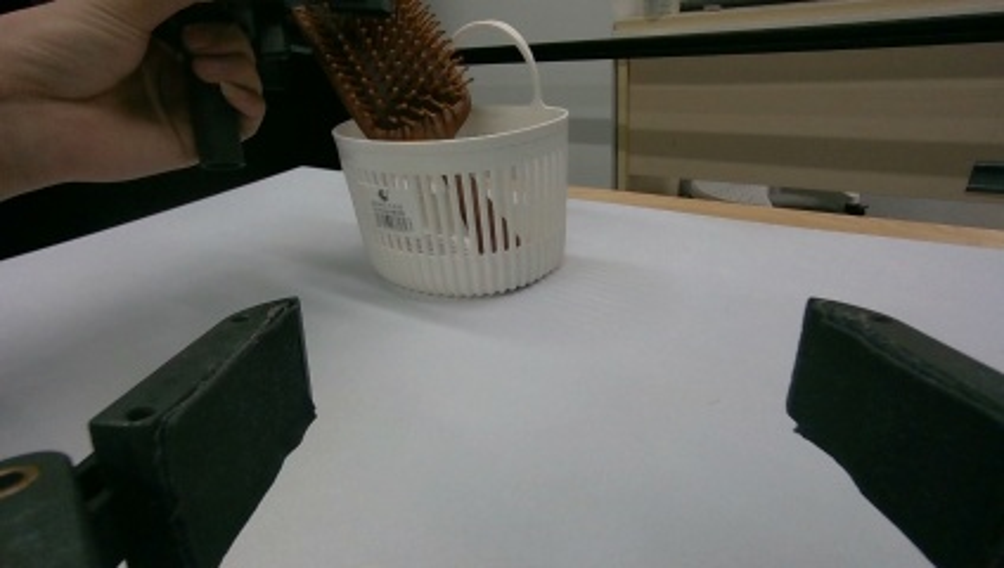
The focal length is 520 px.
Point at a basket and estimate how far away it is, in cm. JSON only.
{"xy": [458, 199], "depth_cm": 29.4}
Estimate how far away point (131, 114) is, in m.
0.276
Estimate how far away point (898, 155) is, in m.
1.163
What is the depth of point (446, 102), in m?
0.334
